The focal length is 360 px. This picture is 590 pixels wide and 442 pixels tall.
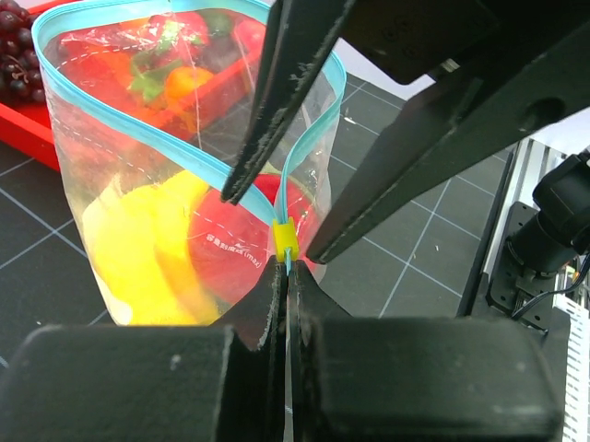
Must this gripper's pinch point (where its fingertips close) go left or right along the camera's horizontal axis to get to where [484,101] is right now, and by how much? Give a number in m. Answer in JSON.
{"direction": "right", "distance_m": 0.050}

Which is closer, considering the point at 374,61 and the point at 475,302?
the point at 374,61

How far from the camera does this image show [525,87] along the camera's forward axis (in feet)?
0.277

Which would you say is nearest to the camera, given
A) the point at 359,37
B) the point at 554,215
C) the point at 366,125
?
the point at 359,37

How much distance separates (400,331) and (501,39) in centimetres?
9.3

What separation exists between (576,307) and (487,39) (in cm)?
46.3

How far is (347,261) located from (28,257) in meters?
0.327

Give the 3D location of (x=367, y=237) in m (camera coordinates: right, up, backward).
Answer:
(0.088, -0.017, -0.444)

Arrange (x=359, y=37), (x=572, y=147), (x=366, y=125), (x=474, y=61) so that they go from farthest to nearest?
(x=572, y=147) > (x=366, y=125) > (x=359, y=37) > (x=474, y=61)

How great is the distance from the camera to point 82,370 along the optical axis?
0.032m

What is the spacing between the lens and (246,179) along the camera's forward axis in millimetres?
110

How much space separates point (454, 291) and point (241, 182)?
0.376m

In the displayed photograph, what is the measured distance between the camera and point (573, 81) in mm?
82

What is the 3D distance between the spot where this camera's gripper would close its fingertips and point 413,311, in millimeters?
284

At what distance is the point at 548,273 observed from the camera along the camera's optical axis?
0.431 meters

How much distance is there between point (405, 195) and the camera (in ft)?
0.352

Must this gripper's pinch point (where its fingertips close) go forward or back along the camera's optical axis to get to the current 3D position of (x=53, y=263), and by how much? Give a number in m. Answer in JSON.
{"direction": "forward", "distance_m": 0.200}

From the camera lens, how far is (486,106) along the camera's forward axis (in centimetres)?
9.0

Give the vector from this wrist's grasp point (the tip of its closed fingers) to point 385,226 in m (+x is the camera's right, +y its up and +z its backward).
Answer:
(0.118, 0.014, -0.313)

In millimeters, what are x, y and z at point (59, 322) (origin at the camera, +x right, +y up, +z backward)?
(-209, -88, -316)

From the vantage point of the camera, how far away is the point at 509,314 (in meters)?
0.404

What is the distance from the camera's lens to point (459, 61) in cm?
11.7

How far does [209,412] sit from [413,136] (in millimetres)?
94

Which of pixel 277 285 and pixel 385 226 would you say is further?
pixel 385 226

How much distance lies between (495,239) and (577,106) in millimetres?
440

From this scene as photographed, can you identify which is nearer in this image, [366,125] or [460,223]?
[460,223]

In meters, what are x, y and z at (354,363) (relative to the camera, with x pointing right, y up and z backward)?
(0.005, -0.012, -0.032)
